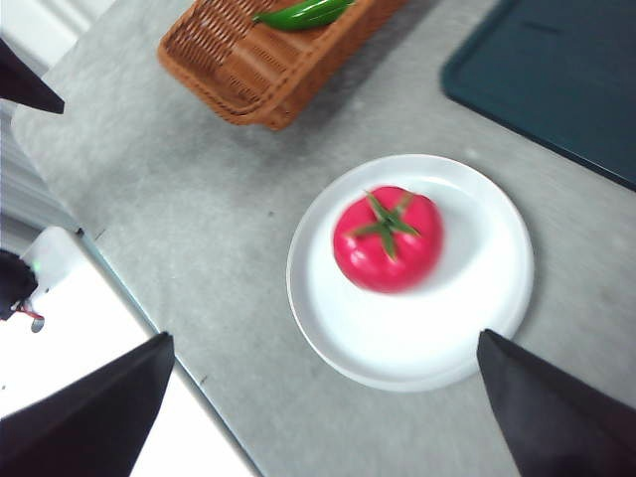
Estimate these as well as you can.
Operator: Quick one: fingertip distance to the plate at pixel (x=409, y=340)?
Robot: ~22.2 cm.
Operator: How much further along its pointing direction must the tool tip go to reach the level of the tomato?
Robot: ~17.8 cm.
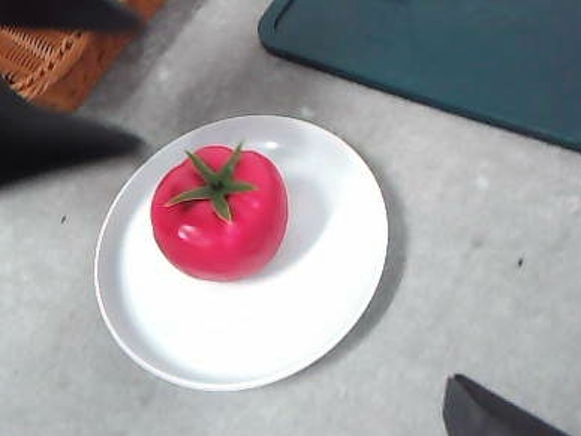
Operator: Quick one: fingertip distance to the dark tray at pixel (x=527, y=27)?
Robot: ~40.7 cm.
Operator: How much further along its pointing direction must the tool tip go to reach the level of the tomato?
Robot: ~24.8 cm.
